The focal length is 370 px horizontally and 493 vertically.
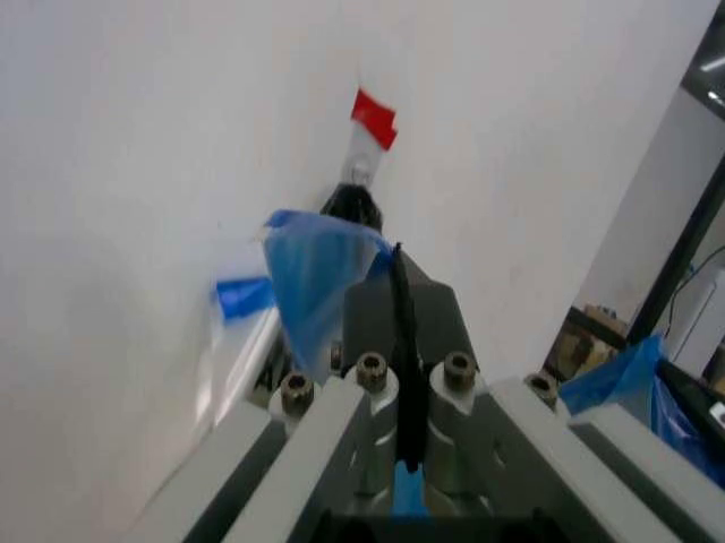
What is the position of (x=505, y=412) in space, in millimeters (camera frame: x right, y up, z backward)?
(27, -20, -69)

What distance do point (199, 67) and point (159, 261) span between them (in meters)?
0.14

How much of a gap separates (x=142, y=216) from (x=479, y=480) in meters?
0.34

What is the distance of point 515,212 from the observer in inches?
21.36

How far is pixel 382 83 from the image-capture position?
39.1cm

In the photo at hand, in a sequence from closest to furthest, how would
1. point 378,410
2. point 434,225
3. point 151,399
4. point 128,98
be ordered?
point 378,410, point 128,98, point 151,399, point 434,225

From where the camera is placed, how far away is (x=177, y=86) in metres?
0.31

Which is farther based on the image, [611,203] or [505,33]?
[611,203]

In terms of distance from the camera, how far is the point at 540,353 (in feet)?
2.29

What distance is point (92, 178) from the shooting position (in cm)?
30.7

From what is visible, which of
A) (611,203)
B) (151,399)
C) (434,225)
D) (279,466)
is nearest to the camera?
(279,466)

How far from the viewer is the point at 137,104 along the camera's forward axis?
0.30 meters

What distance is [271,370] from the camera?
0.42m

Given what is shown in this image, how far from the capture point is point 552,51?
475 millimetres

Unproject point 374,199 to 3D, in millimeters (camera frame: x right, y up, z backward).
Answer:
(17, 63, -432)

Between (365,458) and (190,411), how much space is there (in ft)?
1.28

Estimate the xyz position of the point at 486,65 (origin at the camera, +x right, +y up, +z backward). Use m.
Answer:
(0.152, 0.186, -0.440)

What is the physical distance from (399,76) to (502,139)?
17.4 centimetres

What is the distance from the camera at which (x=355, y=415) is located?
73 mm

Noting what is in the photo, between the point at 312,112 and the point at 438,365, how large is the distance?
1.042 feet

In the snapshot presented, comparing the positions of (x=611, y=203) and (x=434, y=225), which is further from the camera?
(x=611, y=203)

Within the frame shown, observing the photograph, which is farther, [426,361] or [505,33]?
[505,33]

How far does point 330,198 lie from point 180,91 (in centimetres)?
15.6
